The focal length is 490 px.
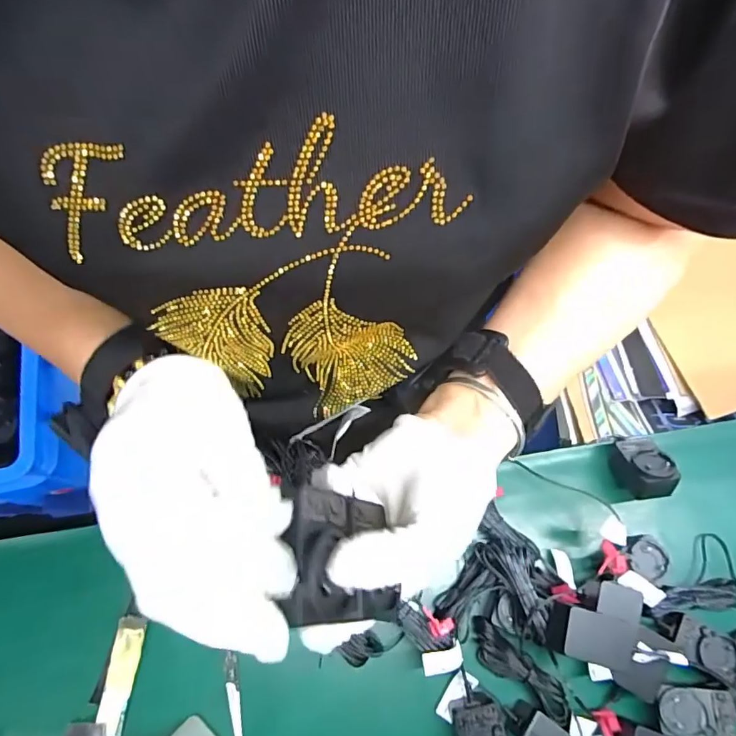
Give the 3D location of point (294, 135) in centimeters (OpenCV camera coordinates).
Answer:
(-2.5, -7.7, 17.1)

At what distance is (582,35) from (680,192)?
0.130m

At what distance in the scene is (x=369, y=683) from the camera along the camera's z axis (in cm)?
43.9

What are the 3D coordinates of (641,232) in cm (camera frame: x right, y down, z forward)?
(16.7, -8.1, 31.1)

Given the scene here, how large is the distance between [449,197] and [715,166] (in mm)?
131

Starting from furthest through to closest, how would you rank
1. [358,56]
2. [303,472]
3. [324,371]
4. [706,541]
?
1. [706,541]
2. [324,371]
3. [303,472]
4. [358,56]

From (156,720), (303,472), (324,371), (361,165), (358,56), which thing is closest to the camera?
(358,56)

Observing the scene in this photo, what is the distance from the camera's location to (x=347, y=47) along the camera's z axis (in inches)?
6.08

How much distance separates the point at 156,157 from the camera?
0.171 meters

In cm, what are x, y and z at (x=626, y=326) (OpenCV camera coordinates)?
(17.2, -2.7, 33.6)

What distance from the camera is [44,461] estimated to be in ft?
1.620

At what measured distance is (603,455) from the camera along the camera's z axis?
0.547 m

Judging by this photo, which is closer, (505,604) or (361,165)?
(361,165)

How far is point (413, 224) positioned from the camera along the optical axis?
0.188 metres

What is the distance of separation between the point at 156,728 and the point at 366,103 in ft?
1.656

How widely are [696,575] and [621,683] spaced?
14.4 cm

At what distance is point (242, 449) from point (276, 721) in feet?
1.149

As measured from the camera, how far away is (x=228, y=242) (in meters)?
0.191

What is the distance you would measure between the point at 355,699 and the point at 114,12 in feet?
1.655

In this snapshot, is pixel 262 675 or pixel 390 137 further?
pixel 262 675

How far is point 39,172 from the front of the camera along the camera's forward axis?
0.567 feet

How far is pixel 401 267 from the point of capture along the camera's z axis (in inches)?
7.86

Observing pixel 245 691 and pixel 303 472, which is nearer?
pixel 303 472
